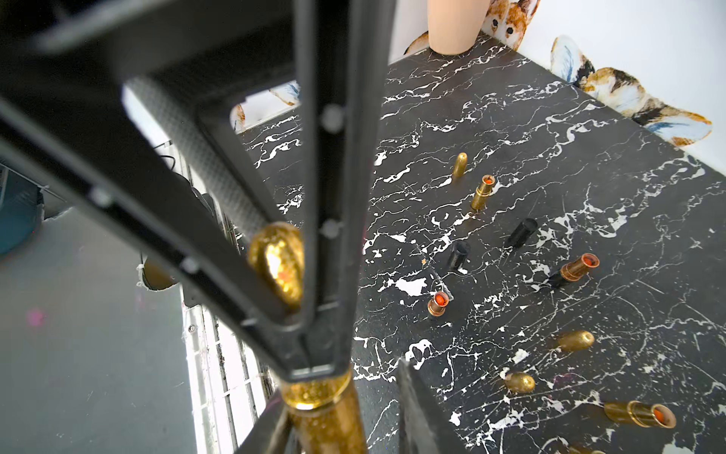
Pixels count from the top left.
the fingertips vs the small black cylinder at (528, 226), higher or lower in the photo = lower
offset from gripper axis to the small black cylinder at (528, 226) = 22.9 cm to the right, 5.7 cm down
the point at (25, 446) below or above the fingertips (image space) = below
